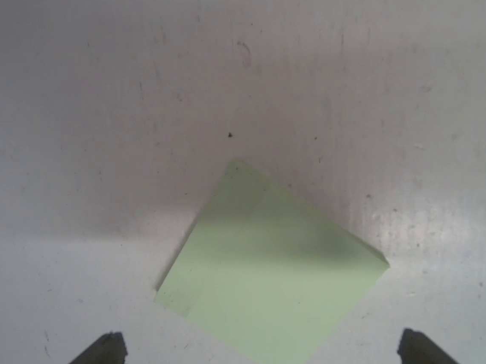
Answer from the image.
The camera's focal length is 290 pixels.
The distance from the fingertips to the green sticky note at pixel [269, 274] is 41 millimetres.
